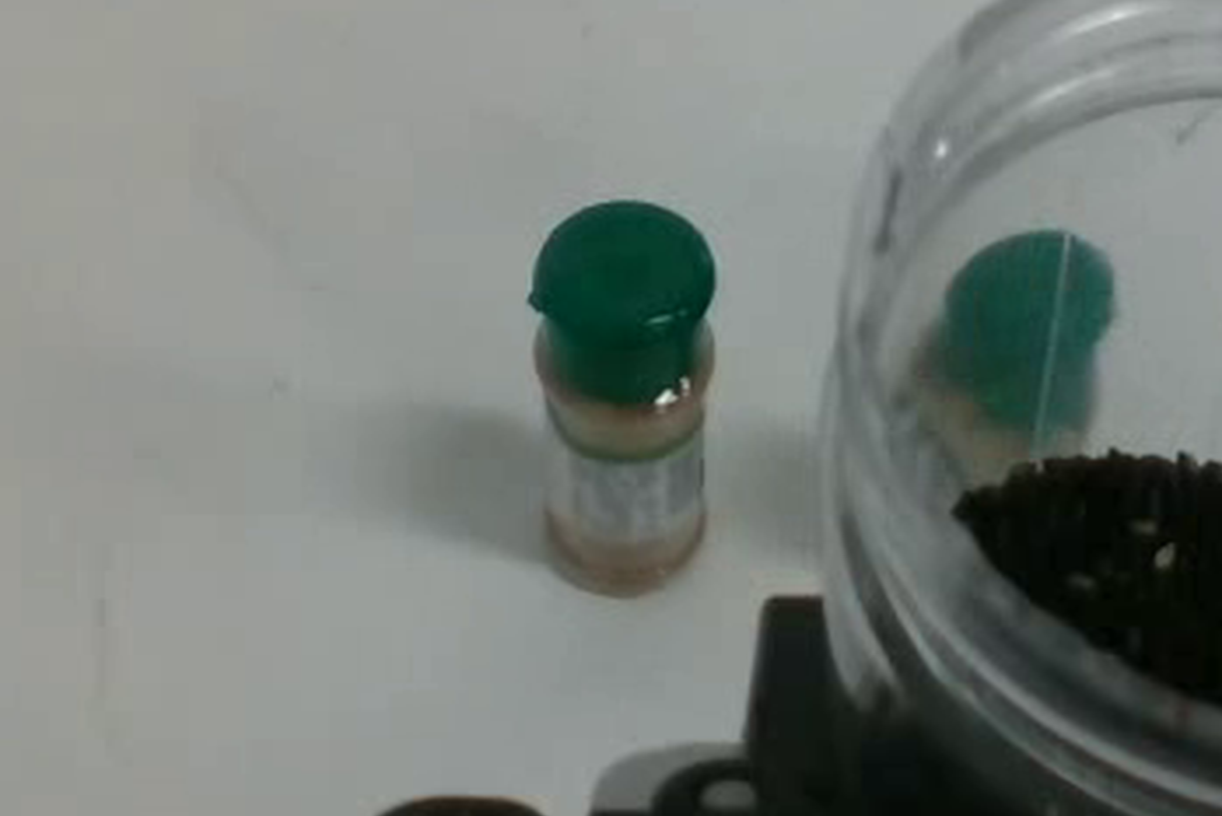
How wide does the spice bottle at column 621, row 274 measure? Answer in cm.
~3.3 cm

